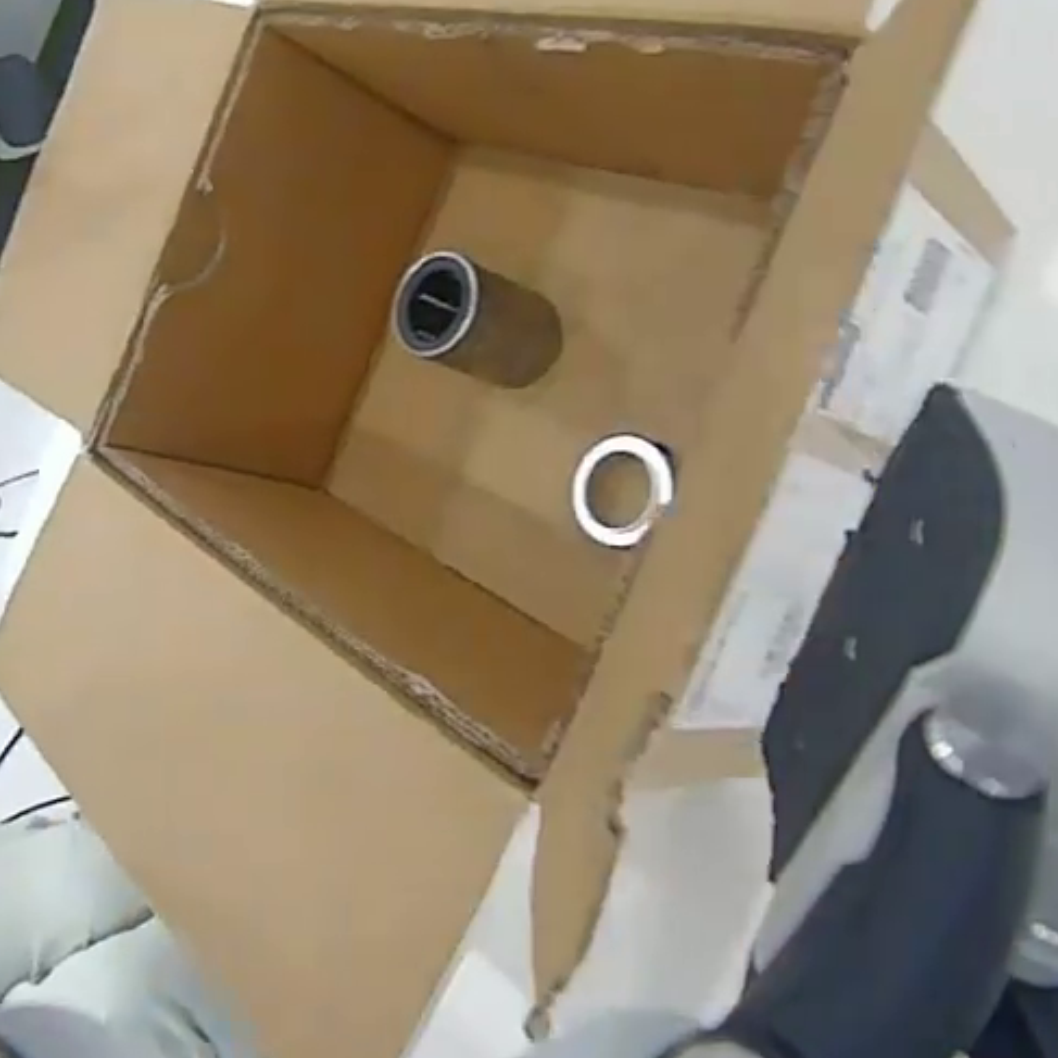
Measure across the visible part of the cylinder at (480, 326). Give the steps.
Actual span ≈ 8.6 cm
Edge pixels: (398, 285), (552, 362)
Span in the image = √((552 − 398)² + (362 − 285)²) = 172 px
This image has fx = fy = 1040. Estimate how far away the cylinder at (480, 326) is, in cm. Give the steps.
Distance from the camera = focal length × actual span / span in the image = 1040 × 8.6 / 172 = 52.0 cm
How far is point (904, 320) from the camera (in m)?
0.35
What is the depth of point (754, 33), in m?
0.30
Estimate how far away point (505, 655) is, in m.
0.42
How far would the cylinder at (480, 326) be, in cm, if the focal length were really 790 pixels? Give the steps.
Distance from the camera = focal length × actual span / span in the image = 790 × 8.6 / 172 = 39.5 cm
